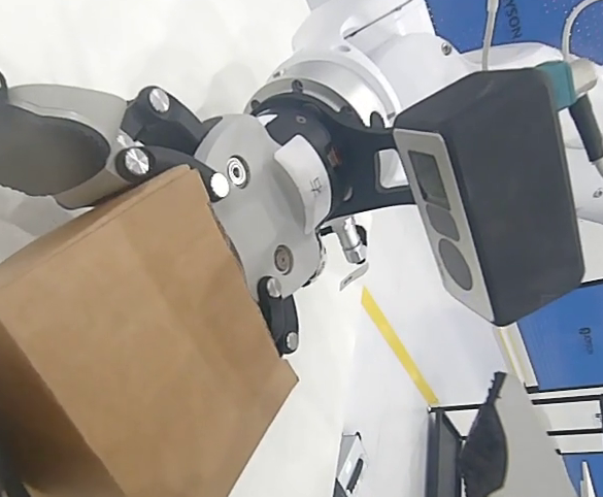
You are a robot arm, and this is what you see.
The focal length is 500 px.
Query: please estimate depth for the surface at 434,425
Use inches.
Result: 97.5 inches
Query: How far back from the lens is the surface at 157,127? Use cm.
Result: 18.0 centimetres
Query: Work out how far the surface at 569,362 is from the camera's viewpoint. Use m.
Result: 4.315 metres
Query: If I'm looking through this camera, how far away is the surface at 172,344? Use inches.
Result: 5.0 inches
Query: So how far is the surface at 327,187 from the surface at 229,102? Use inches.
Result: 6.2 inches
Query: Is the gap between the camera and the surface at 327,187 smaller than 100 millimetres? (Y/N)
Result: N
